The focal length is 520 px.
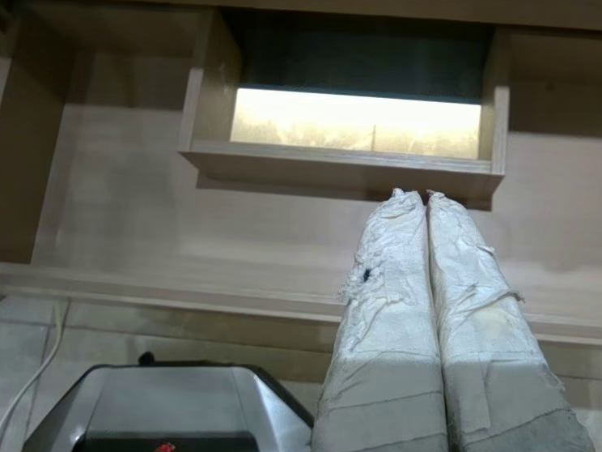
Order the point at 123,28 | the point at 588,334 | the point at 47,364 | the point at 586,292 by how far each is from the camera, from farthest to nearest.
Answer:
the point at 47,364 > the point at 123,28 > the point at 586,292 > the point at 588,334

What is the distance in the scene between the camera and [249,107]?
0.85m

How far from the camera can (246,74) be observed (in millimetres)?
863

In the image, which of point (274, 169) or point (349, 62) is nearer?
point (274, 169)

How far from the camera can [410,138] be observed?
0.80 meters

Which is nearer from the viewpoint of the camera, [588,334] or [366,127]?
[588,334]

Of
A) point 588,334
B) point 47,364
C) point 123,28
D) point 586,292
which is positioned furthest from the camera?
point 47,364

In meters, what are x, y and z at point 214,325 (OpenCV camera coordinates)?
(-0.156, 0.186, 1.006)

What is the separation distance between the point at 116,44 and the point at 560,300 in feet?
2.47

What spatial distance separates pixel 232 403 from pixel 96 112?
0.48 meters

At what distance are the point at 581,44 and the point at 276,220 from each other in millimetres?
478

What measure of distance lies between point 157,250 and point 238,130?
0.716ft

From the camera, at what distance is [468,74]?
80.8 centimetres

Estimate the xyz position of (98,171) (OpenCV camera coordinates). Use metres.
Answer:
(-0.296, -0.080, 0.834)

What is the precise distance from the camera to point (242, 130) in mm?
838

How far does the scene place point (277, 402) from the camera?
2.445 feet

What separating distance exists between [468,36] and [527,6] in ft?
0.81

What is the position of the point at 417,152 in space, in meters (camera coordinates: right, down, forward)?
(0.180, -0.111, 0.788)

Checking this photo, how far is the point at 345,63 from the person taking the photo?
84.6 centimetres

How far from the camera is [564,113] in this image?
2.417ft

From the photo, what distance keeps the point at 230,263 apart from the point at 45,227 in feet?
0.92

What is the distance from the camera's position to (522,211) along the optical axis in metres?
0.72

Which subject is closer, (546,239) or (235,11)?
(546,239)
